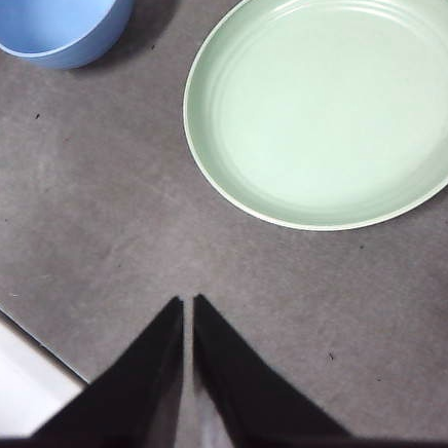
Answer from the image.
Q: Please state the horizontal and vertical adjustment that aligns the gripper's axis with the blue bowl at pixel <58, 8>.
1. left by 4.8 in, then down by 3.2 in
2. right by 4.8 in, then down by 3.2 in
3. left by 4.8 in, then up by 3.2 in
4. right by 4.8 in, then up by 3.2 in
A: 3.
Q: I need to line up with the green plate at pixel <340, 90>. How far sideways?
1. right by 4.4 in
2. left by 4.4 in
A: 1.
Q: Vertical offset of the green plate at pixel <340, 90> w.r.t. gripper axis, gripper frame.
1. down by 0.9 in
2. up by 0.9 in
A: 2.
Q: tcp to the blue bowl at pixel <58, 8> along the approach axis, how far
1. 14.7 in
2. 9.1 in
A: 1.
